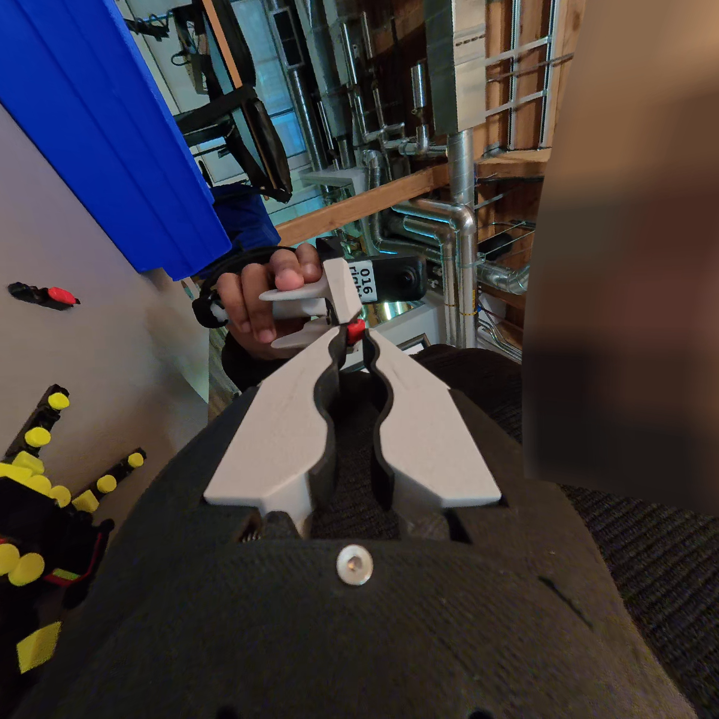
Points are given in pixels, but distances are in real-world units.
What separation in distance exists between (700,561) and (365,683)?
0.243m

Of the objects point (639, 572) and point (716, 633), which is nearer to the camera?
point (716, 633)

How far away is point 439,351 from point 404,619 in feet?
1.334

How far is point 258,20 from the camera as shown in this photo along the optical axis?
491.0 centimetres

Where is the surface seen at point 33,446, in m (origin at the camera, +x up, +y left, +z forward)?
(-0.035, 0.132, 0.122)

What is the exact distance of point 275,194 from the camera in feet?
4.745

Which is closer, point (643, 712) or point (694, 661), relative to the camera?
point (643, 712)

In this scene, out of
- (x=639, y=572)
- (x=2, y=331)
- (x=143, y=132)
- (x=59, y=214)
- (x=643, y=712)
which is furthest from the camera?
(x=143, y=132)

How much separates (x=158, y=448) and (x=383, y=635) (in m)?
0.224

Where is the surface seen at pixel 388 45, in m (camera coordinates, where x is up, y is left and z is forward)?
(3.499, -0.319, 3.361)

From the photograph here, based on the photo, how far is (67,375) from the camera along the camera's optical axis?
16.3 centimetres

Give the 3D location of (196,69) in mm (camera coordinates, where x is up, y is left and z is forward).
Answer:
(1426, 801, 1482)

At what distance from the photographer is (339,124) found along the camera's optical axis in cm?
452.2

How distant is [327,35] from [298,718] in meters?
5.898

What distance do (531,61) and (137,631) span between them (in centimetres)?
362.3

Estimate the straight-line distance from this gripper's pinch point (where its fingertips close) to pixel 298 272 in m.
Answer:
0.076

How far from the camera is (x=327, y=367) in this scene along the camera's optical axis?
0.104 m

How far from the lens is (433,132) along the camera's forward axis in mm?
2878

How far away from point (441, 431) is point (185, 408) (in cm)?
27.4

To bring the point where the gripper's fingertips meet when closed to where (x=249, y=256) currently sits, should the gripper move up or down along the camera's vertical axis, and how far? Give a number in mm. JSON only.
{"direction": "up", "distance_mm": 72}

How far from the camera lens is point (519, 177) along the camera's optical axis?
8.167 feet

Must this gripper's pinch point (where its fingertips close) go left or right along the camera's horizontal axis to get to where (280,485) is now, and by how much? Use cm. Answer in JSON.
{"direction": "left", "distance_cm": 1.7}

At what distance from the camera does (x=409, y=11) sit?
10.168 ft

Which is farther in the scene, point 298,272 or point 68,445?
point 298,272

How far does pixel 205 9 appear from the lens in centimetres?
111.5

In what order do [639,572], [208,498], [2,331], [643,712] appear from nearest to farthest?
[643,712], [208,498], [2,331], [639,572]

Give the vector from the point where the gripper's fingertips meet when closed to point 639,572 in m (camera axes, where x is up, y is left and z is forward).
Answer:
(-0.138, -0.163, 0.023)
